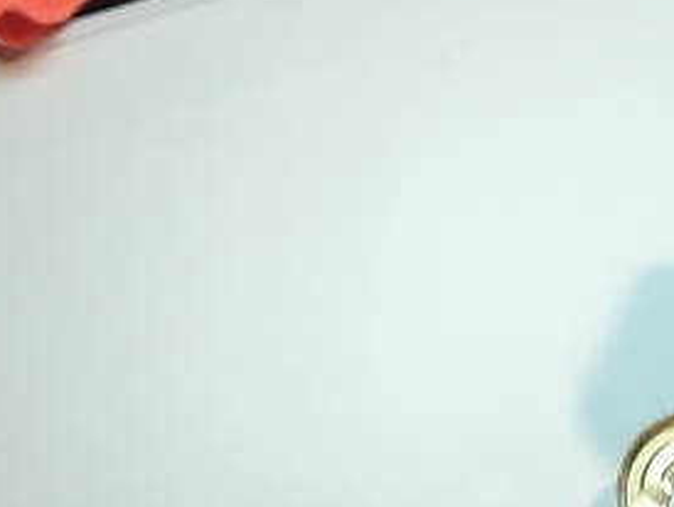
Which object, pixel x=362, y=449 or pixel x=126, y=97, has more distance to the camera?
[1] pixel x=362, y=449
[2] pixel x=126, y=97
[2] pixel x=126, y=97
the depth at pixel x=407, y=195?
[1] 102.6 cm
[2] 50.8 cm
[2] 50.8 cm
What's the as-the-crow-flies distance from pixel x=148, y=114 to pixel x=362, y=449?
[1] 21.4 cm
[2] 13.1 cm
[1] 21.4 cm
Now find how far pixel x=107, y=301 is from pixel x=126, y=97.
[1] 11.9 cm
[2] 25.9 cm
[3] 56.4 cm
[1] 11.9 cm
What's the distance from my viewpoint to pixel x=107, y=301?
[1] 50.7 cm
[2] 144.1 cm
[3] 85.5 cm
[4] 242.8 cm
[1] 50.7 cm
